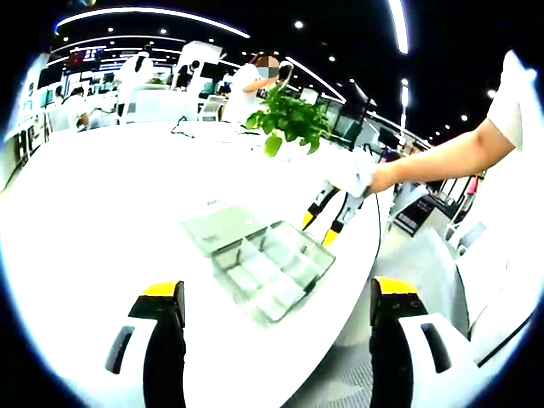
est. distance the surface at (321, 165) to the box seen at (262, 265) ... 78.4 centimetres
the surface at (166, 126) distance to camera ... 76.6 centimetres
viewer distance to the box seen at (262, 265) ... 24.6 centimetres
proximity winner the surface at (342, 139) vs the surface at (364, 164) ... The surface at (364, 164)
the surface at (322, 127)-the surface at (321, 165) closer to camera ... The surface at (322, 127)
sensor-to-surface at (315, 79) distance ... 445.9 centimetres
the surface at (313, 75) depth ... 437.9 centimetres
